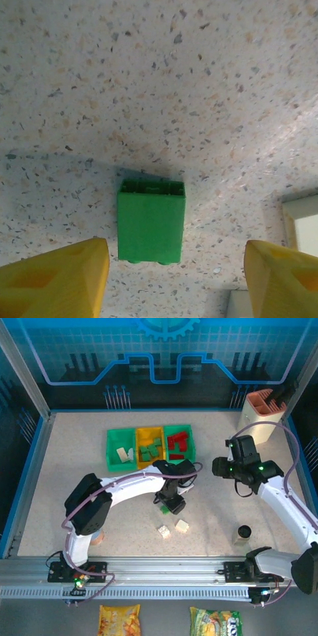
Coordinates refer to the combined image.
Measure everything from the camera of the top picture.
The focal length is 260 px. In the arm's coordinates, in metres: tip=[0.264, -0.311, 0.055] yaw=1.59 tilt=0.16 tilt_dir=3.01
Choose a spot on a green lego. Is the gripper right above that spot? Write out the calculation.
Green lego: at (151, 222)
Where the gripper would land: (174, 213)
Gap right in the picture ≈ -0.011 m
Gap up in the picture ≈ -0.005 m
Picture right, in the arm's axes = (cos(yaw), sin(yaw)) = (cos(1.59), sin(1.59)) = (-0.019, 1.000)
Picture up, in the arm's axes = (-sin(yaw), cos(yaw)) = (-1.000, -0.019)
Move = gap right * picture right + gap up * picture up = -0.011 * (-0.019, 1.000) + (-0.005) * (-1.000, -0.019) = (0.005, -0.011) m
Goal = tip + move = (0.264, -0.311) + (0.005, -0.011) = (0.269, -0.322) m
Length of the move = sqrt(0.005^2 + (-0.011)^2) = 0.012 m
Lined up (within 0.02 m)? 0.012 < 0.02, so yes
